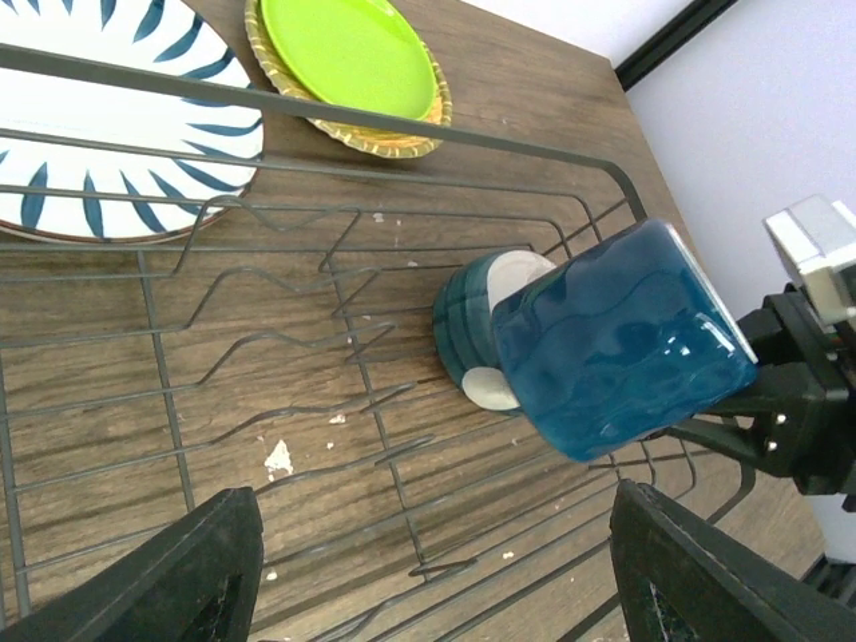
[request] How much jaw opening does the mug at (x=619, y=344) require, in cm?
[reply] 8.9 centimetres
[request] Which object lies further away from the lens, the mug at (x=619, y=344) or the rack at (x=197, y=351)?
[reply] the rack
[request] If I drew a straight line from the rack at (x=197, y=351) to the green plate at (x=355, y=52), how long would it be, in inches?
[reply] 11.0 inches
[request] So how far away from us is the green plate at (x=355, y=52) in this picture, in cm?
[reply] 42.1 centimetres
